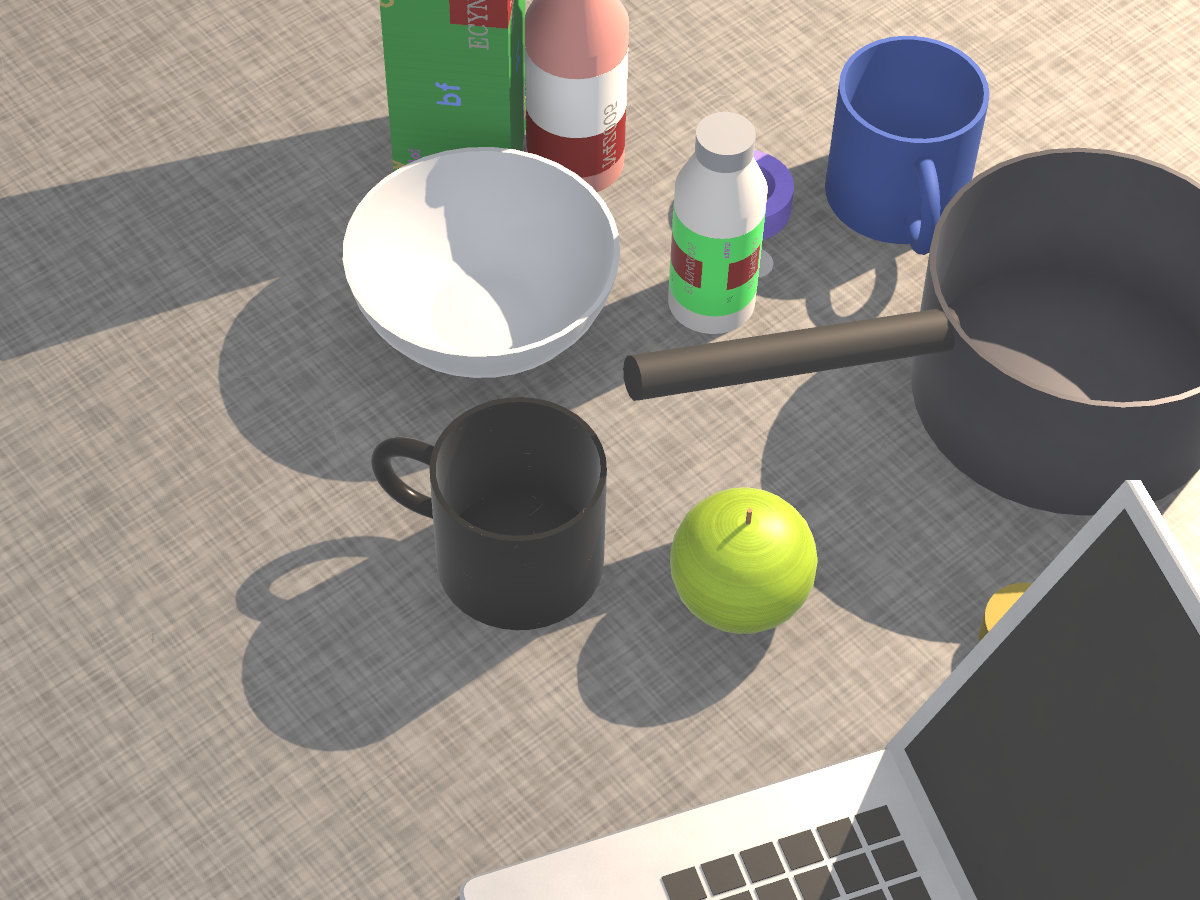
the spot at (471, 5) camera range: 1170 millimeters
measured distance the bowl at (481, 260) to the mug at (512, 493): 157 millimeters
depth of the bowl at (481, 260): 1258 millimeters
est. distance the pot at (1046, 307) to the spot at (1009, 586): 197 millimeters
